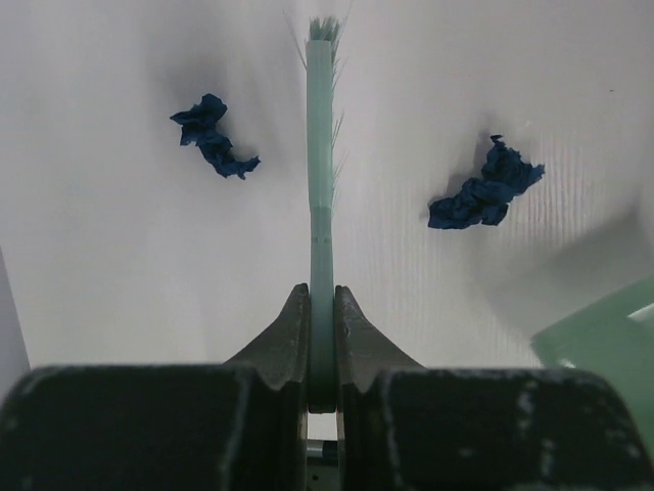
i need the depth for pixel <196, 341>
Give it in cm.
39 cm
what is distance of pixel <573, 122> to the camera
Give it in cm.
30 cm
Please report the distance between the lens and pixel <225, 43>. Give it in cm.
32 cm
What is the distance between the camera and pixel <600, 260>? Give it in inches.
12 in
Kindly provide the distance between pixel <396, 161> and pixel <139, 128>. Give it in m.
0.22 m
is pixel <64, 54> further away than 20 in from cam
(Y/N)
N
